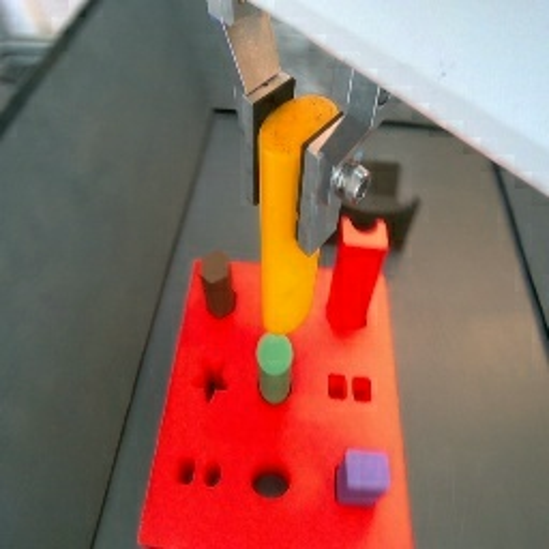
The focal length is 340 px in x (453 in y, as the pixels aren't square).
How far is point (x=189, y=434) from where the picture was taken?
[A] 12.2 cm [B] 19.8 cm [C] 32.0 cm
[C]
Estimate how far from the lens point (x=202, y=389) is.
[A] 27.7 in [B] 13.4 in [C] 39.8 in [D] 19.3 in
[B]
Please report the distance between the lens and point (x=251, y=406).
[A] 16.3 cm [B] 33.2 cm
[B]
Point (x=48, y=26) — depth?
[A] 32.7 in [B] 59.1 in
[A]
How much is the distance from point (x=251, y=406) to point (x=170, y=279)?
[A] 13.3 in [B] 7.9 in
[B]
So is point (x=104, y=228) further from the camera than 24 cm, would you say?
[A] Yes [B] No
[A]
